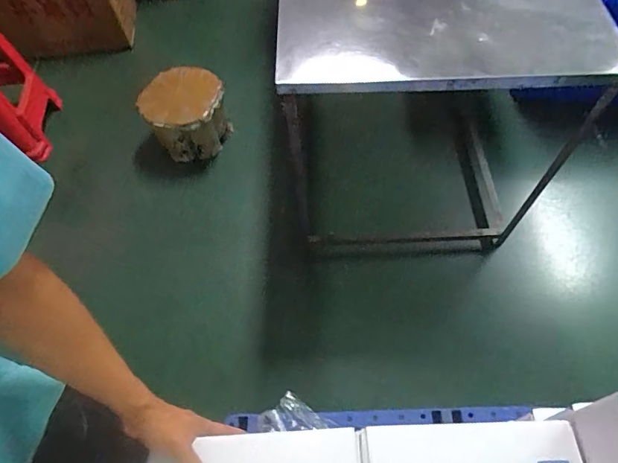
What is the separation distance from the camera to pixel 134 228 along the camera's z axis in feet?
5.361

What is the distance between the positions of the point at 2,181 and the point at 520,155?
1.676 m

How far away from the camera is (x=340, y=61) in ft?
3.043

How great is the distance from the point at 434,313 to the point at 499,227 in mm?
343

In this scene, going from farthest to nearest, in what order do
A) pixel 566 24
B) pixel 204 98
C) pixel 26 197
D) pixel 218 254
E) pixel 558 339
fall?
pixel 218 254 → pixel 204 98 → pixel 558 339 → pixel 566 24 → pixel 26 197

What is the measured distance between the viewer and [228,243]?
1.615m

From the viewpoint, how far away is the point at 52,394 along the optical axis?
53.1cm

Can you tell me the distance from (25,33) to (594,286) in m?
2.179

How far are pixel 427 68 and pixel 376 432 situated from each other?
660mm

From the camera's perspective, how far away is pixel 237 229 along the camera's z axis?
1622 millimetres

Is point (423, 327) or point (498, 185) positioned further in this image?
point (498, 185)

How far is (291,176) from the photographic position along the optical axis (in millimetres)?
1623

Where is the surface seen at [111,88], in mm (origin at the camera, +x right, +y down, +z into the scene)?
(-856, -621, 1872)

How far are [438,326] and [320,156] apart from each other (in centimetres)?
70.3

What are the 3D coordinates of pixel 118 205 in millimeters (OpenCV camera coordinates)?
(-739, -100, 1679)

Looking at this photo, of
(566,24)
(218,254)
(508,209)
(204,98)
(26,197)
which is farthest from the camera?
(508,209)

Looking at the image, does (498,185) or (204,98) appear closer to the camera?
(204,98)

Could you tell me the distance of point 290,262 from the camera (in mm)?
1542

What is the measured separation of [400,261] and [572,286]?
52.4cm

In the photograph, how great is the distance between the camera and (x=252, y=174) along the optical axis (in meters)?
1.632

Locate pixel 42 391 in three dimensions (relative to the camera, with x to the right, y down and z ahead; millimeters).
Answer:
(-320, 192, 519)

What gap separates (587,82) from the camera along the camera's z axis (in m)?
0.812

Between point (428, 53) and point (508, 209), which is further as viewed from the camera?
point (508, 209)
